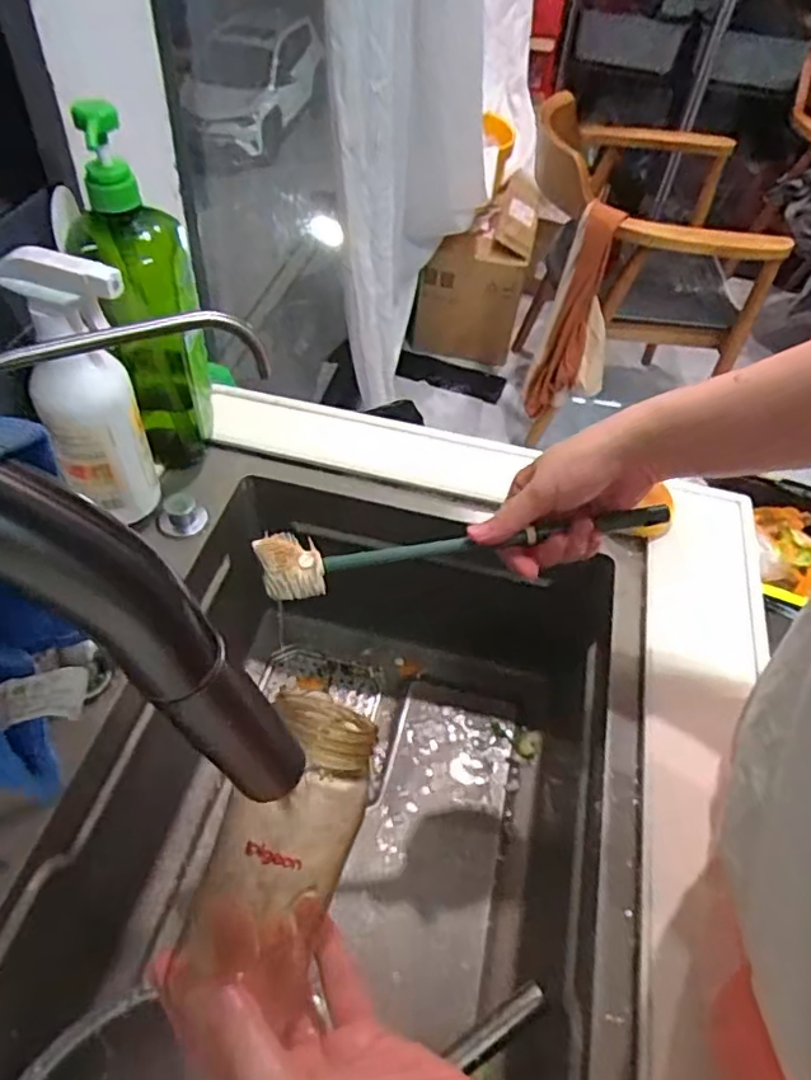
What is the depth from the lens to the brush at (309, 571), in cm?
49.2
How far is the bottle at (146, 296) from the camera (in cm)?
57.6
